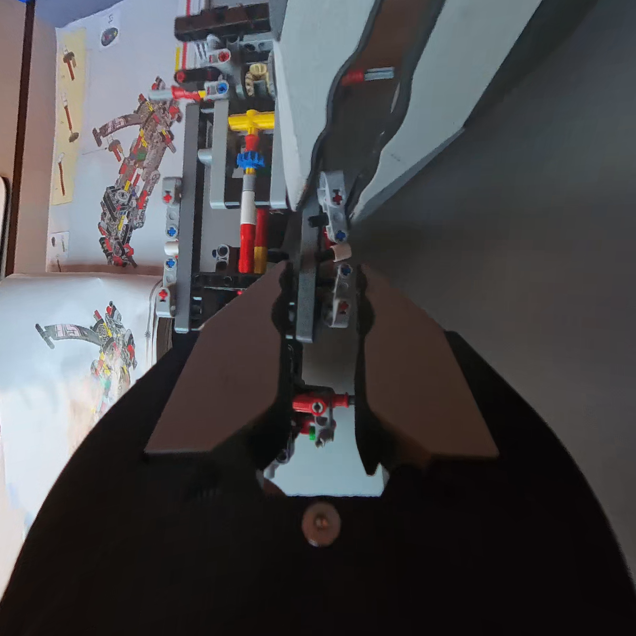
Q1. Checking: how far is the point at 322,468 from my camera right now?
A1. The point at 322,468 sits about 19.7 centimeters away.

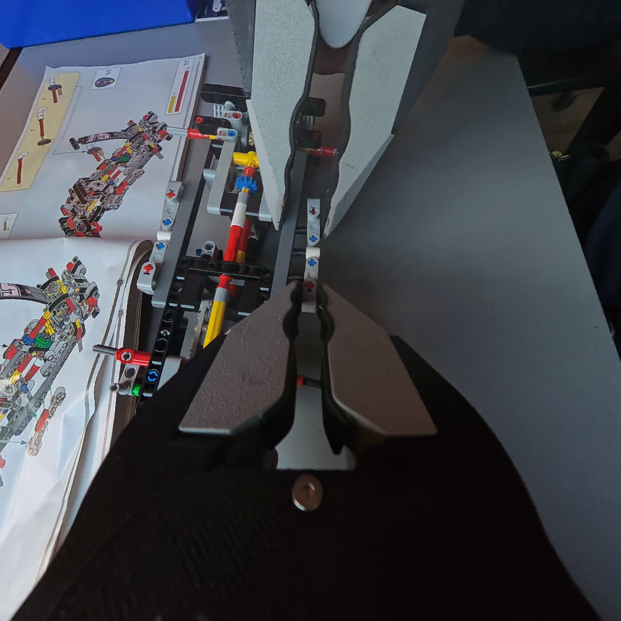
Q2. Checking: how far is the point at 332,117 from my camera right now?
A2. The point at 332,117 sits about 24.5 centimeters away.

